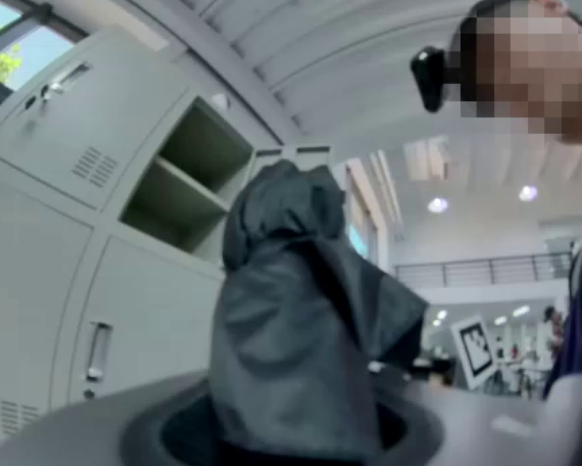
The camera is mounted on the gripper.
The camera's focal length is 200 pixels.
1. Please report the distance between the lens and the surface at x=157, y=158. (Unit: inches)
about 16.9 in
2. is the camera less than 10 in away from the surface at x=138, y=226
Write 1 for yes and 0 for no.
0
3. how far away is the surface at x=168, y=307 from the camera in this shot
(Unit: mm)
about 342 mm
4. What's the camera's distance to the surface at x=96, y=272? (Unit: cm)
about 25.2 cm
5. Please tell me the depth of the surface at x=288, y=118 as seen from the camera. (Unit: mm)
about 1622 mm
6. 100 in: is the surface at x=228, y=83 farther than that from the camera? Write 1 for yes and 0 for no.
0
